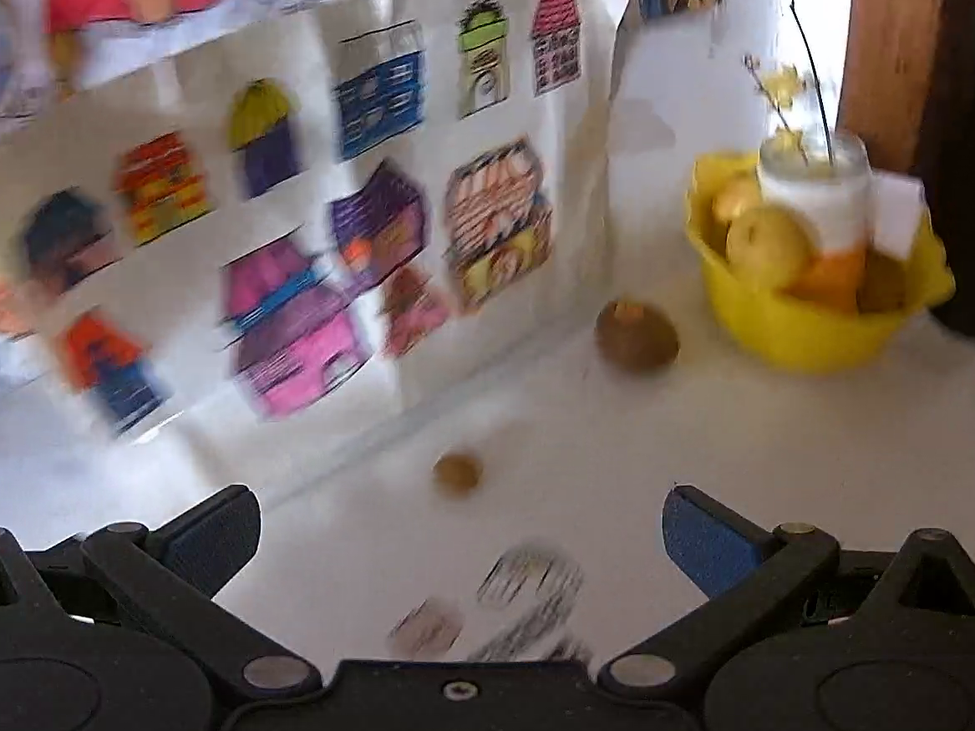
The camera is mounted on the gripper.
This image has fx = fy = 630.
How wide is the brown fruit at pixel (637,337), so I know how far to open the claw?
2.4in.
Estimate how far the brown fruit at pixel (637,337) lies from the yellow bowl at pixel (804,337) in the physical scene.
4.7in.
